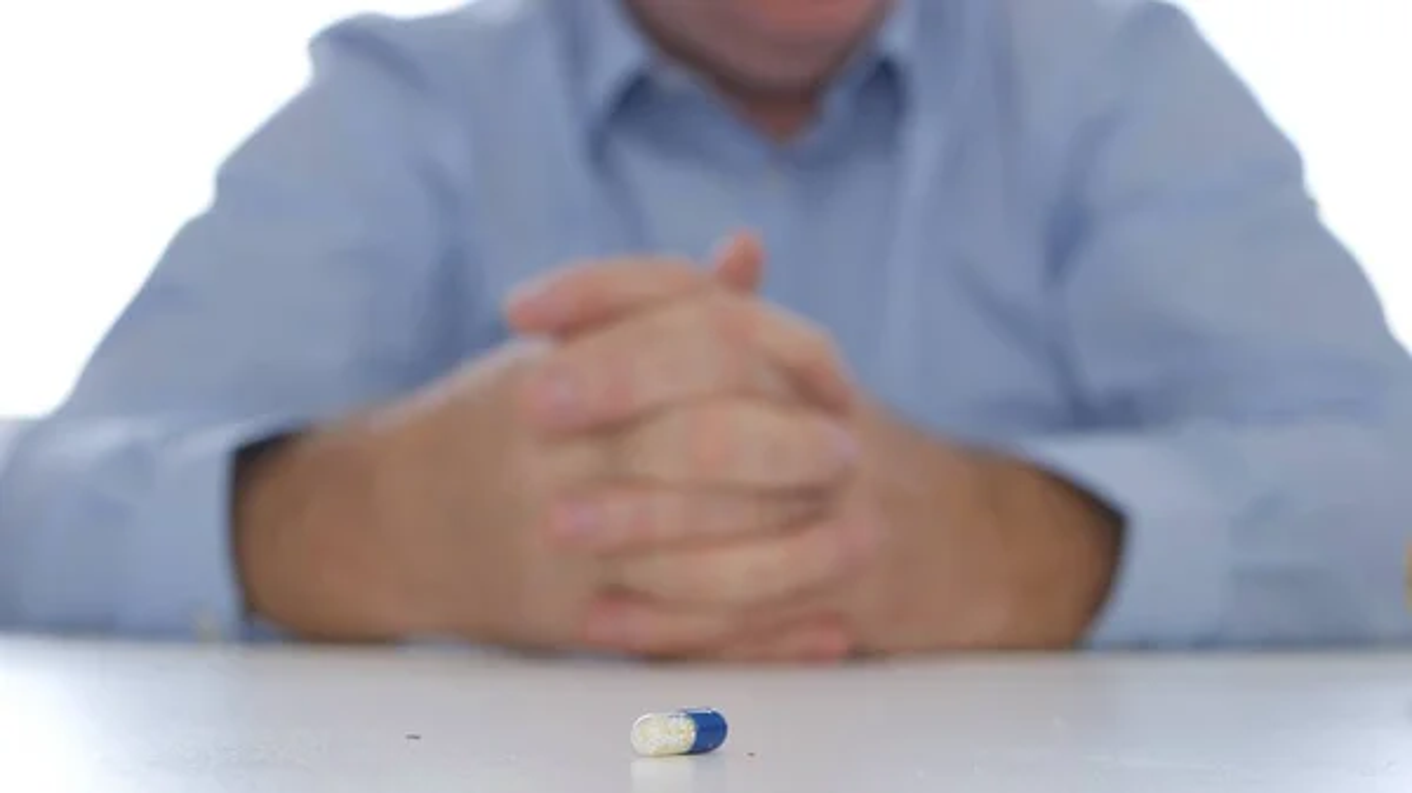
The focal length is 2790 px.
Before I go further, how long is the blue and white capsule at (678, 732)? Answer: around 0.02 m
What distance separates the blue and white capsule at (678, 732) from the camera? Answer: Its depth is about 0.53 m.
